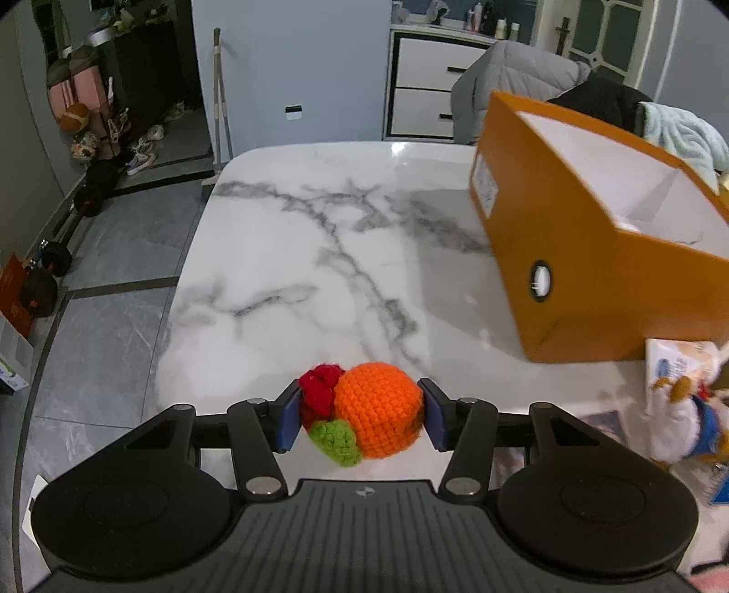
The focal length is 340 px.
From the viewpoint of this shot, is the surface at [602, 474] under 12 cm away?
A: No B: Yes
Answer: B
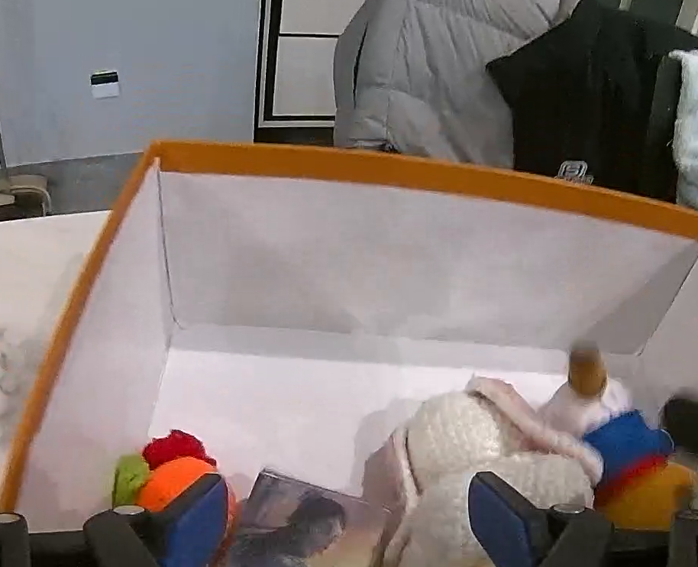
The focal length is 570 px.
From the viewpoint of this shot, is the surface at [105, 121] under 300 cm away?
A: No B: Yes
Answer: B
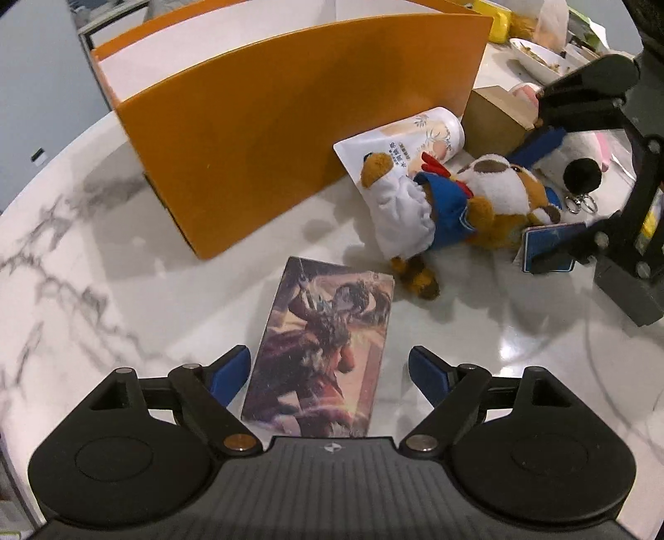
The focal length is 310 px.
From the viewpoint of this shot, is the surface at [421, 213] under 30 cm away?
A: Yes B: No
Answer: A
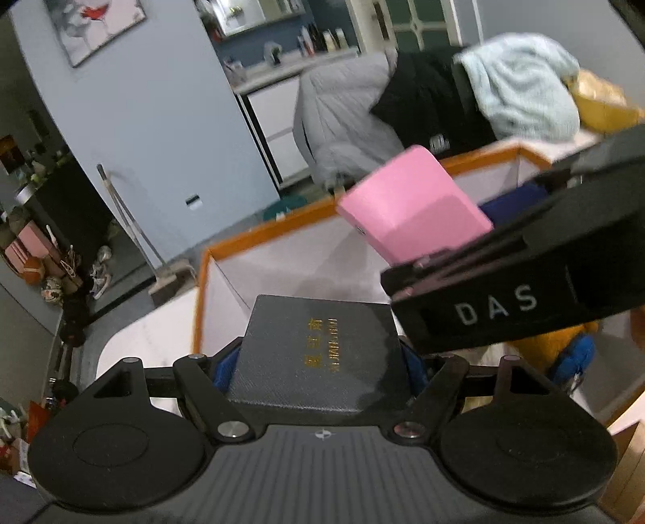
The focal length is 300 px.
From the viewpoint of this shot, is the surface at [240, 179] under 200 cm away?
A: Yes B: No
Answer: A
